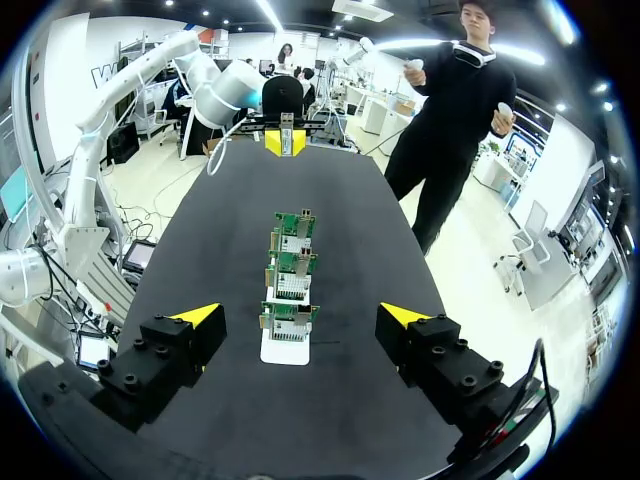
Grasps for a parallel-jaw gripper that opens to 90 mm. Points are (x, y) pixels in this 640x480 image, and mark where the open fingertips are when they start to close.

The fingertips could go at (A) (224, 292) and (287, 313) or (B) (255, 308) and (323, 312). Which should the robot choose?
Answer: B

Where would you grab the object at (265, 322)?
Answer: [[253, 304], [323, 324]]

